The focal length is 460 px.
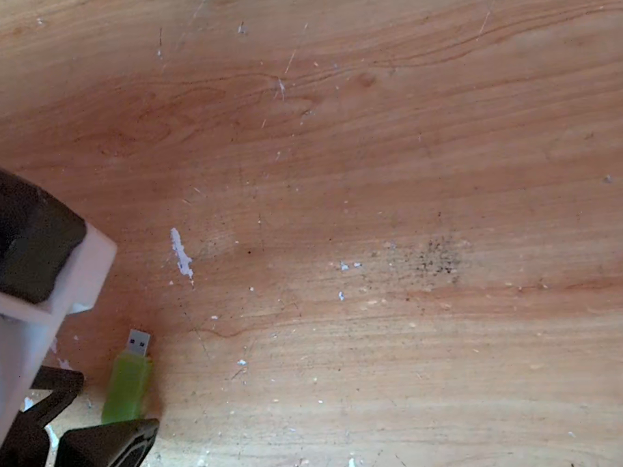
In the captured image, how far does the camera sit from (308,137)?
257mm

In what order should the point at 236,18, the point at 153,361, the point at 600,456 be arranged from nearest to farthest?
1. the point at 600,456
2. the point at 153,361
3. the point at 236,18

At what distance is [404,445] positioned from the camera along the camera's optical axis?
225mm

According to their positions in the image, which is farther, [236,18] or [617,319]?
[236,18]

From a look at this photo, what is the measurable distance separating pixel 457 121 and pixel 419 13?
6.1 centimetres

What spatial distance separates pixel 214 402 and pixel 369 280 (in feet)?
0.34

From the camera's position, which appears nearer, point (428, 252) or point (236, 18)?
point (428, 252)

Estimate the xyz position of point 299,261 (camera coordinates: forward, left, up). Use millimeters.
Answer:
(246, 7, -14)

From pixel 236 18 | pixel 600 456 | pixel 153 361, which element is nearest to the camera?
pixel 600 456

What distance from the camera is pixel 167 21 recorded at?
28.1 cm

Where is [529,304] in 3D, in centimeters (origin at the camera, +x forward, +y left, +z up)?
(23.0, -10.5, -3.2)

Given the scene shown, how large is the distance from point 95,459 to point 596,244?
24.2 cm

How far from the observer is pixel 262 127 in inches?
10.30

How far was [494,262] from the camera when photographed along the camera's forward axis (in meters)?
0.23

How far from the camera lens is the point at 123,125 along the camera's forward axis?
273 mm

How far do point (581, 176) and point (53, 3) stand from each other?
32.6cm

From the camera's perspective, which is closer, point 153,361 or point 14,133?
point 153,361

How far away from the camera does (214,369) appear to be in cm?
24.2

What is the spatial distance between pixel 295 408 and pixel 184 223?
113 mm

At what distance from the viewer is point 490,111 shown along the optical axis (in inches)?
9.75

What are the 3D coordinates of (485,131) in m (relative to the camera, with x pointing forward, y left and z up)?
(0.246, -0.088, 0.048)

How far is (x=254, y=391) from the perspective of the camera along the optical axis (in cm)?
23.7

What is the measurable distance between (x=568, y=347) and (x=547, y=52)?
5.45 inches
